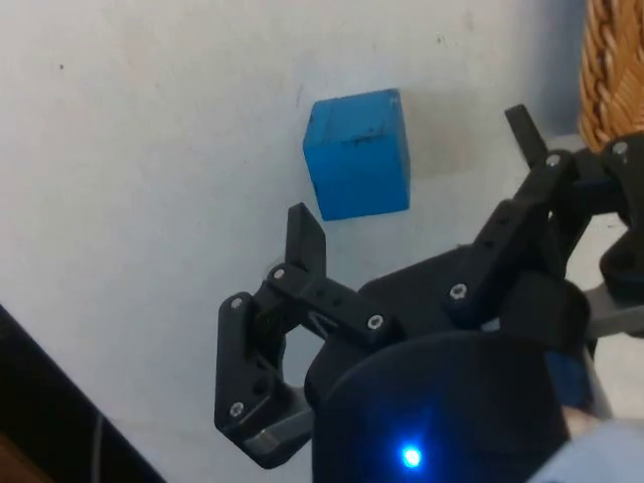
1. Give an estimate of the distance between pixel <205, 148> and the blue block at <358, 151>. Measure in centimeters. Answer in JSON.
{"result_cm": 11.4}
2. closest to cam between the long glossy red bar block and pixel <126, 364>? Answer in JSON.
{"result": null}
